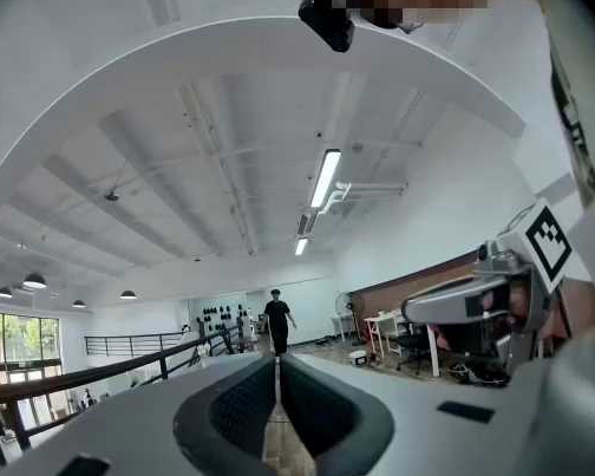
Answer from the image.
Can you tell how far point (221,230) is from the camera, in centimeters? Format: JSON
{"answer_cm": 475.0}
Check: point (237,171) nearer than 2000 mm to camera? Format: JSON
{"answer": false}
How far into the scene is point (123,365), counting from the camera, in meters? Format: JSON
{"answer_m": 0.746}
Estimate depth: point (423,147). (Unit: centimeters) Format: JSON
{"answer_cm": 250.9}
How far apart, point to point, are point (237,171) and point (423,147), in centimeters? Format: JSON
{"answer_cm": 297.3}
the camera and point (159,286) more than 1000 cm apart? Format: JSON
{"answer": false}
